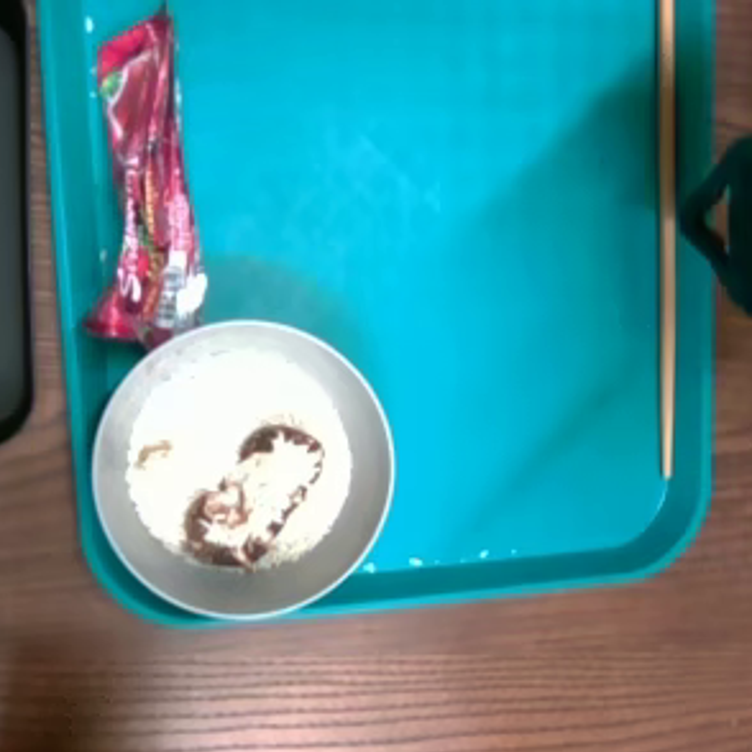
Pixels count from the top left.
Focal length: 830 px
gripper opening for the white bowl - 12 centimetres
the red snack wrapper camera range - 33 centimetres
